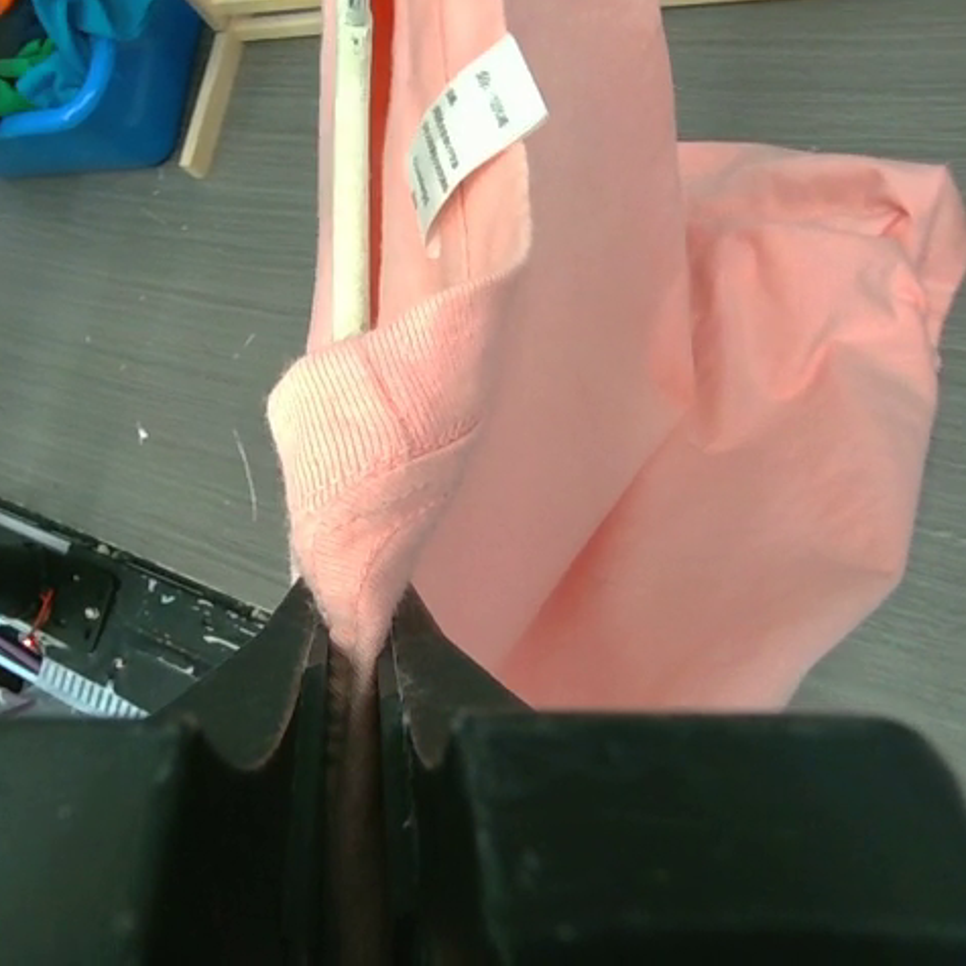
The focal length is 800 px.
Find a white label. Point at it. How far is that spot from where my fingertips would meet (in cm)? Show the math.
Where the fingertips would meet: pixel (353, 582), depth ≈ 14.9 cm
White label: pixel (491, 106), depth ≈ 14.6 cm
Forward = object depth − fingertip depth = 14.6 − 14.9 = -0.3 cm
Right of the fingertips ≈ 2.5 cm
Down from the fingertips ≈ -8.8 cm
Straight-line distance = √(forward² + right² + down²) = √((-0.3)² + 2.5² + (-8.8)²) = 9.2 cm
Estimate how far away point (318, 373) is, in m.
0.113
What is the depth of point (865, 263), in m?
0.444
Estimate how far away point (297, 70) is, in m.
0.682
